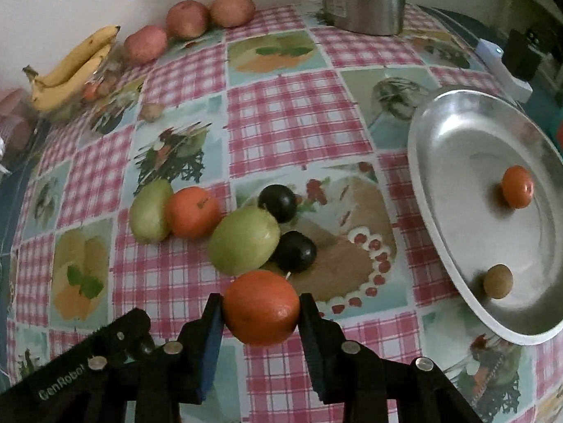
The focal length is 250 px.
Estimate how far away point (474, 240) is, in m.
0.145
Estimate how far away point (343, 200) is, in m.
0.182
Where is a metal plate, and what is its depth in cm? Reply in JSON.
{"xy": [443, 154], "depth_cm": 17.0}
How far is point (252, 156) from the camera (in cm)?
21.2
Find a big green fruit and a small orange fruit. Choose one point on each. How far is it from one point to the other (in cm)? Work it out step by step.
Big green fruit: pixel (242, 243), depth ≈ 15.2 cm
Small orange fruit: pixel (192, 210), depth ≈ 17.0 cm
Offset in the image plane ≈ 4.2 cm
Depth offset = 17.0 - 15.2 = 1.8 cm
Total distance = √(offset in the image plane² + depth offset²) = √(4.2² + 1.8²) = 4.6 cm
